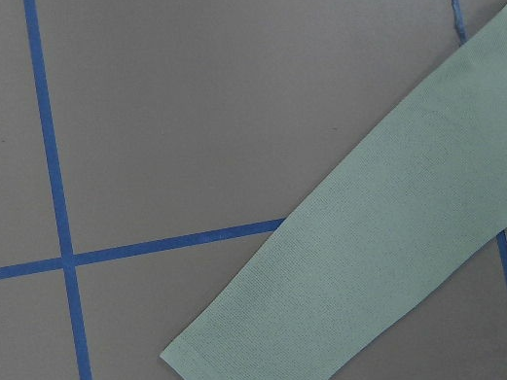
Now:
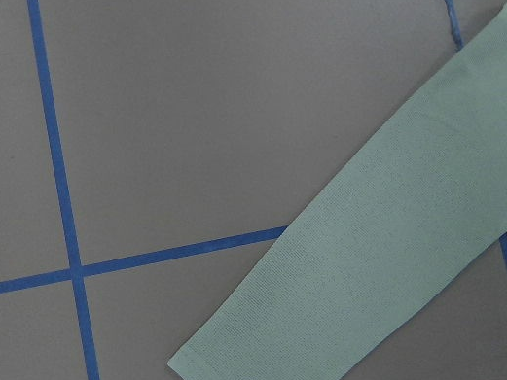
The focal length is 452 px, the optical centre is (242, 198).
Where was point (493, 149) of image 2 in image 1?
[493, 145]
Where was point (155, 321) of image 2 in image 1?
[147, 312]
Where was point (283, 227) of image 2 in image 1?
[280, 220]
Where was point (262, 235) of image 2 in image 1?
[258, 227]
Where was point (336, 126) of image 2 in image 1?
[336, 119]
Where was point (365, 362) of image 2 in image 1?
[359, 358]
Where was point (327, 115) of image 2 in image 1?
[327, 106]
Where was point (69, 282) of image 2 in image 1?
[61, 271]
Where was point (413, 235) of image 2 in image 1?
[410, 231]
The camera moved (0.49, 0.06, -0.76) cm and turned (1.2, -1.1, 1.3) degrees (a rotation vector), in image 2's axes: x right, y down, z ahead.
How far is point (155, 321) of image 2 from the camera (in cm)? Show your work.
In image 1: (147, 312)
Lens distortion: small
Corrected for the turn = (147, 312) rotated by (-1.2, 1.1, -1.3) degrees = (158, 324)
Shift in x = 158 - 155 = 3 px, too small to triangulate
Estimated depth ≈ 40.7 cm
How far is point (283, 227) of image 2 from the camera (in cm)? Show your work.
In image 1: (280, 220)
Lens distortion: small
Corrected for the turn = (280, 220) rotated by (-1.2, 1.1, -1.3) degrees = (289, 229)
Shift in x = 289 - 283 = 6 px, too small to triangulate
Estimated depth ≈ 42.4 cm
